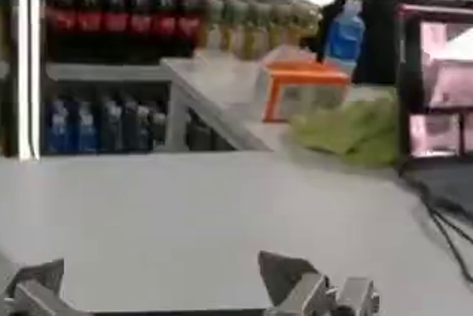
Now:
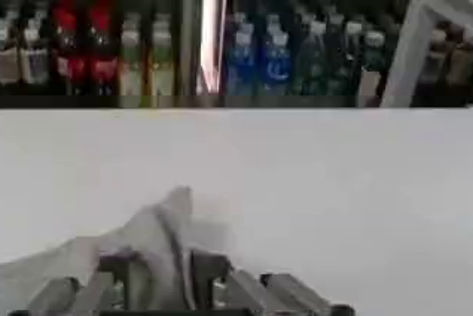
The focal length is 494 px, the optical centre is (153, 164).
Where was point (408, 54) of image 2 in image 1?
[173, 130]
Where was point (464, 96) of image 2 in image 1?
hidden
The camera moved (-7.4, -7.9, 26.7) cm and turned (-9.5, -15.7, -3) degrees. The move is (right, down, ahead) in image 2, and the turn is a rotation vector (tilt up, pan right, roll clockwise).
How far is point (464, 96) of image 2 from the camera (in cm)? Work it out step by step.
In image 1: hidden, so can't triangulate
Depth ≈ 111.7 cm
